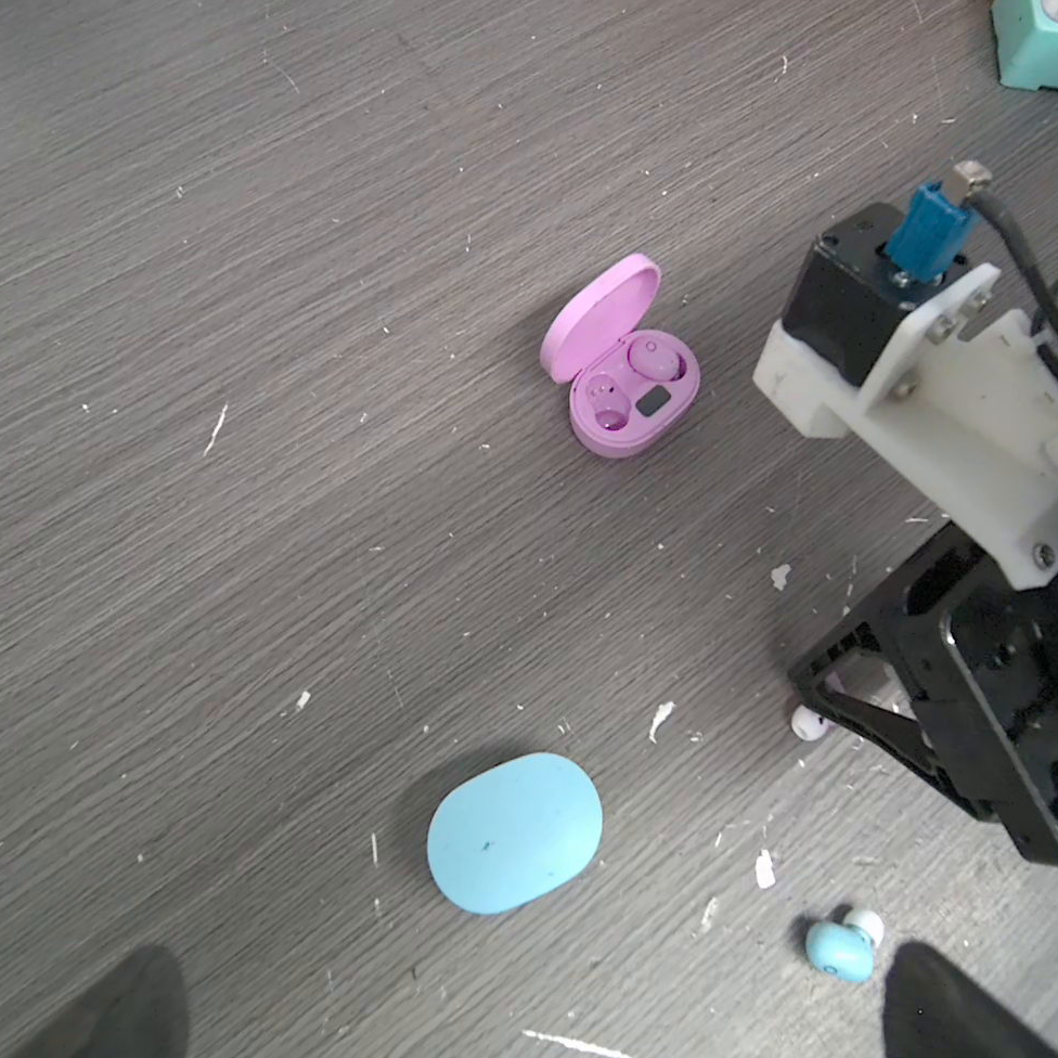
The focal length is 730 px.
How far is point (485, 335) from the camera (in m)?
0.33
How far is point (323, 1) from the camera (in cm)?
39.7
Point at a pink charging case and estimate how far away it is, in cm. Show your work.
Position in the image: (632, 373)
Endpoints: (586, 286), (658, 438)
Size in the image = sqrt((658 - 586)**2 + (438 - 286)**2) = 168 px
True size ~ 6.2 cm
Distance from the camera = focal length * true size / size in the image = 730 * 6.2 / 168 = 26.9 cm
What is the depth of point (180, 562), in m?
0.29
